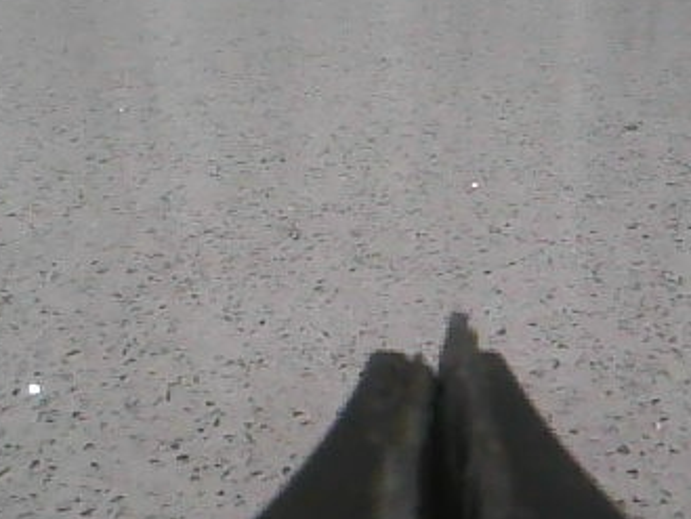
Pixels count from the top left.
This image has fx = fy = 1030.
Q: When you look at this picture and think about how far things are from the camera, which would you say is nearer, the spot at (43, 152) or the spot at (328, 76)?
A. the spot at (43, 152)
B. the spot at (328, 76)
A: A.
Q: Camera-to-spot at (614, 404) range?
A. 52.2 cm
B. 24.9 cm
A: B.
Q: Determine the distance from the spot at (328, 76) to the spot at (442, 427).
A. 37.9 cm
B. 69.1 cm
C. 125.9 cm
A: A.
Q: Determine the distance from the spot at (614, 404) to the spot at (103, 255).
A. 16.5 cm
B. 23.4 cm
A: A.
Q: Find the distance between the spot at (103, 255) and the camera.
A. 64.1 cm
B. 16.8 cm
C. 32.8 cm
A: C.
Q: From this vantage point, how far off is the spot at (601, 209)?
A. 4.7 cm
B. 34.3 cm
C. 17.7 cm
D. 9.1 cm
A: B.
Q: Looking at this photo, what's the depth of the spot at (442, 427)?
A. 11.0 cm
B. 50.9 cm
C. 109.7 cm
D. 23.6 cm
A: A.
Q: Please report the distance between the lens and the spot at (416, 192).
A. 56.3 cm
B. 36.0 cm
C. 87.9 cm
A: B.
